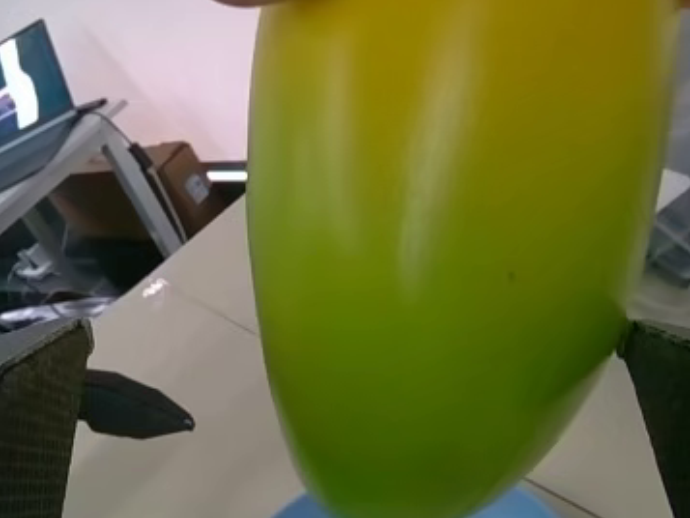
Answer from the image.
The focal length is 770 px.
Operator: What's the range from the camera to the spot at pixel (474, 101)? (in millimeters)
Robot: 79 mm
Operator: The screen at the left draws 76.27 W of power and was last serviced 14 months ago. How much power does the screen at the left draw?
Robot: 76.27 W
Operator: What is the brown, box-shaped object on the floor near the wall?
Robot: It is a cardboard box.
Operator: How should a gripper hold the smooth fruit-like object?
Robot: Gently but securely, without squeezing hard.
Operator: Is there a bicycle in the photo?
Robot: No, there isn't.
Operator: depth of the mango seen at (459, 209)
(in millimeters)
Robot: 81 mm
